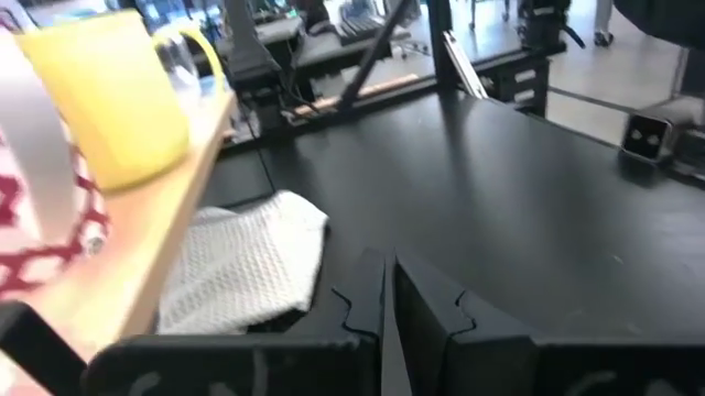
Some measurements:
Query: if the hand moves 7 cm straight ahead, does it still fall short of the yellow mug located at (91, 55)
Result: yep
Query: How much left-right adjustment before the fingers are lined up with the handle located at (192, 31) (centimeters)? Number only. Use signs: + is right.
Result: -11.9
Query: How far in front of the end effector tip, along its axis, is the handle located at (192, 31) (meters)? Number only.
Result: 0.162
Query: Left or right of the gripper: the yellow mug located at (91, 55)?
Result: left
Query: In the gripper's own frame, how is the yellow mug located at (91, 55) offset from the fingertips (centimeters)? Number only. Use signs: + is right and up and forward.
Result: (-14.5, 6.4, 9.7)
